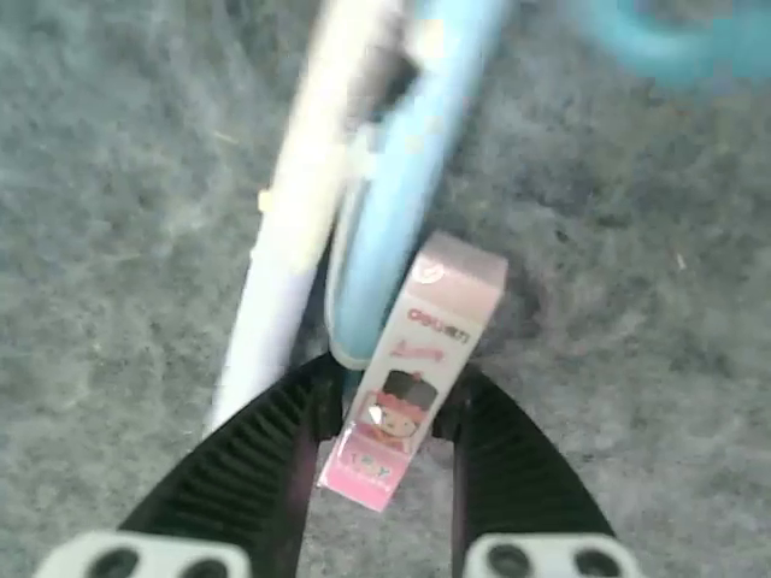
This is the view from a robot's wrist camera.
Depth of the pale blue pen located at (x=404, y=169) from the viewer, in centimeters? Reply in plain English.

Measured from the camera, the pale blue pen located at (x=404, y=169) is 9.4cm away.

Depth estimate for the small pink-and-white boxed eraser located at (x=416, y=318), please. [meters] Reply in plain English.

In camera coordinates, the small pink-and-white boxed eraser located at (x=416, y=318) has a depth of 0.101m.

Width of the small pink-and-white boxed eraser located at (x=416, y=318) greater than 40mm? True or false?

False

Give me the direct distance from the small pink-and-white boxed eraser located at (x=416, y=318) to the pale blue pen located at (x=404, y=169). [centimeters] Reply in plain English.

The distance of the small pink-and-white boxed eraser located at (x=416, y=318) from the pale blue pen located at (x=404, y=169) is about 2.7cm.

